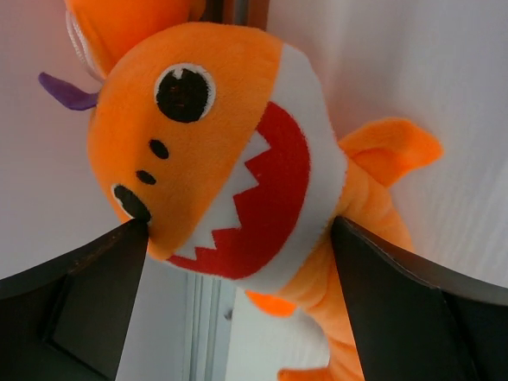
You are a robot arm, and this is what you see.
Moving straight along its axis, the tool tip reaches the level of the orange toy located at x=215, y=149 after 0.006 metres.
